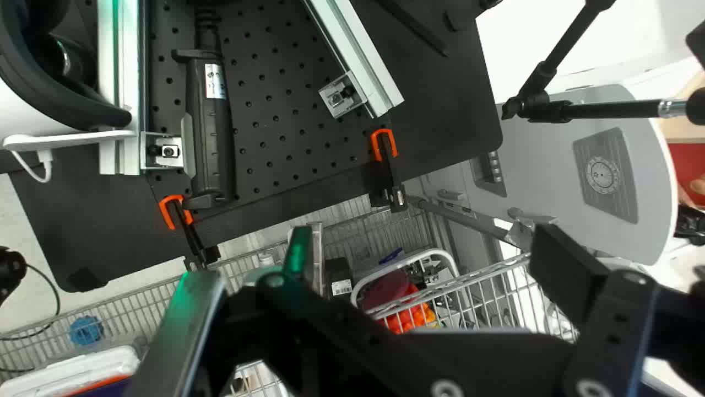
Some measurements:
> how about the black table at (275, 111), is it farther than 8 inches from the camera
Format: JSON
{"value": true}
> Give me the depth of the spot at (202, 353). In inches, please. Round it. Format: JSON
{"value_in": 3}
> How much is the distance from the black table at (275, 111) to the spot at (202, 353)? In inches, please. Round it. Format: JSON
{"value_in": 17}
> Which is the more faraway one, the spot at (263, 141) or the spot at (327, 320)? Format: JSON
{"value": "spot at (263, 141)"}
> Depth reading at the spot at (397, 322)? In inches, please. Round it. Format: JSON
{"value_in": 41}
